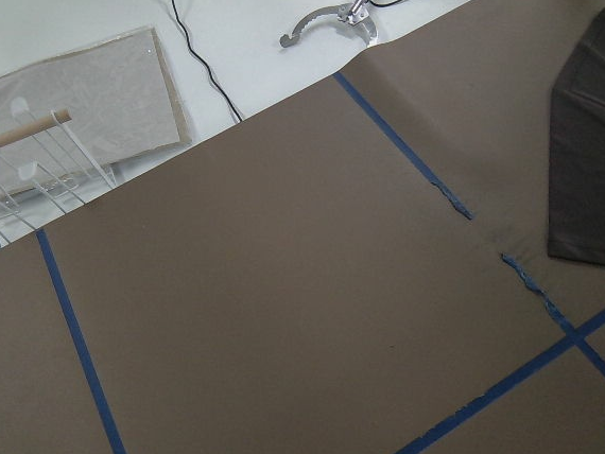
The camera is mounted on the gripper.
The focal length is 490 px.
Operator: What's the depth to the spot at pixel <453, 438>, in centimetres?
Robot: The camera is 42.0 centimetres from the spot at pixel <453, 438>.
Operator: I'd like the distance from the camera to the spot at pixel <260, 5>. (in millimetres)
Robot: Looks like 856 millimetres.
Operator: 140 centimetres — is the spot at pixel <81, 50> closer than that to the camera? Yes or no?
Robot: Yes.
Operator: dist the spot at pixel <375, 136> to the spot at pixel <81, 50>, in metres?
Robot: The distance is about 0.566 metres.
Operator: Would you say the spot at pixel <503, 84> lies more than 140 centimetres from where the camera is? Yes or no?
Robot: No.
